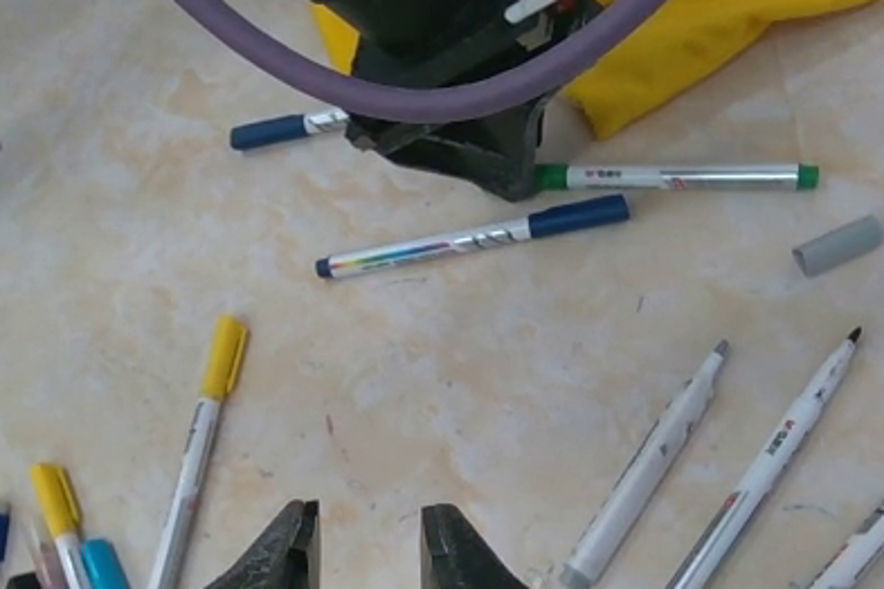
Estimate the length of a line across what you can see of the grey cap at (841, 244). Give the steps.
Actual size ~ 3.4 cm
Edge pixels: (796, 265), (880, 227)
Size in pixels = sqrt((880 - 796)**2 + (265 - 227)**2) = 92 px
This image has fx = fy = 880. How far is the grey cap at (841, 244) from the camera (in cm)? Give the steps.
Distance from the camera = focal length * actual size / size in pixels = 880 * 3.4 / 92 = 32.5 cm
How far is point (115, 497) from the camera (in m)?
0.413
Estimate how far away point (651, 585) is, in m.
0.323
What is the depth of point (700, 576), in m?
0.311
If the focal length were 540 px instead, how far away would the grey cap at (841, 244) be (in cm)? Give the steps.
Distance from the camera = focal length * actual size / size in pixels = 540 * 3.4 / 92 = 20.0 cm
